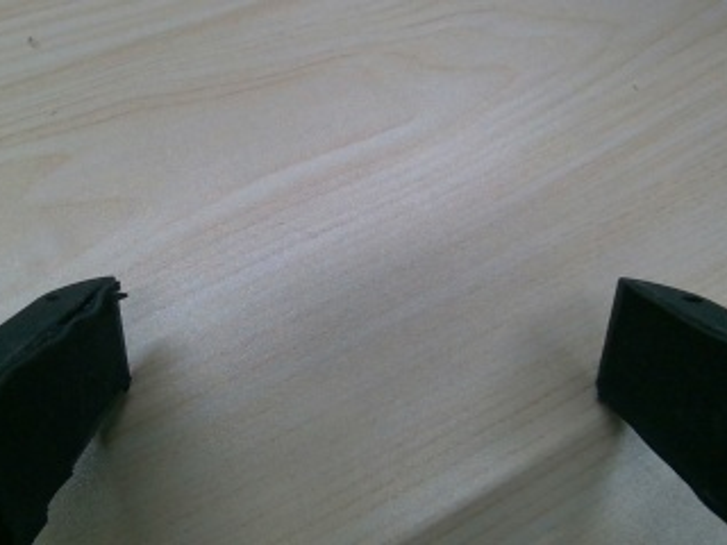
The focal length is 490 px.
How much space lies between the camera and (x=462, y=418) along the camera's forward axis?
97 millimetres

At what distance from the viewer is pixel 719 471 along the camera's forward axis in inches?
2.55

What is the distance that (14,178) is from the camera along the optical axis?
0.111 m

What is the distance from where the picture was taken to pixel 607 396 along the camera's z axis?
99 mm

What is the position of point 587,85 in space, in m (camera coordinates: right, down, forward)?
(0.060, -0.051, 0.139)

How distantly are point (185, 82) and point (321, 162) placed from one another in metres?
0.046

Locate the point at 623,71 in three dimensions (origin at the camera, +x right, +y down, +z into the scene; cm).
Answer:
(7.2, -5.6, 14.3)

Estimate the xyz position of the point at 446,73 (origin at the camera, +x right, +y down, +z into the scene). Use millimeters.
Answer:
(22, -54, 137)

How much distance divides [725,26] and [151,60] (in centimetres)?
16.7

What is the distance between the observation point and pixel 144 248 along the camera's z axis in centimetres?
10.6

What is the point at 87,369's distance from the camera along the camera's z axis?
7.2 cm

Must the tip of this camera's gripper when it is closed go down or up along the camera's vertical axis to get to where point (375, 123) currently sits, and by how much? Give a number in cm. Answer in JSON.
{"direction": "up", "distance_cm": 4.5}

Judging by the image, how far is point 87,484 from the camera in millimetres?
86

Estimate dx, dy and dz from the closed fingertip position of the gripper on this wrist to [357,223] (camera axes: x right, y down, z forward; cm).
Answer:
(-0.2, -1.8, 0.1)

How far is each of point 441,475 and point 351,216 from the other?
0.058m

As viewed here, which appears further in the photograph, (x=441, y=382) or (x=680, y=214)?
(x=680, y=214)

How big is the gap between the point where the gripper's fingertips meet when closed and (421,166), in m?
0.036

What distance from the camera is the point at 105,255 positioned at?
10.5 cm

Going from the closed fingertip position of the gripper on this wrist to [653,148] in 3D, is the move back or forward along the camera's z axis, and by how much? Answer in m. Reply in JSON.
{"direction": "forward", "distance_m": 0.018}

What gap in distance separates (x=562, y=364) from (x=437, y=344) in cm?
2.5

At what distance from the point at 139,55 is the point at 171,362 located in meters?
0.090

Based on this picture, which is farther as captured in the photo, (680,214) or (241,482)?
(680,214)

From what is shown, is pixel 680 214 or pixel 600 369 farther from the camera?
pixel 680 214

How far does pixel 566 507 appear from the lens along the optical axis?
0.092 metres

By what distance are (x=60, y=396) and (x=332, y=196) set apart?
0.071m
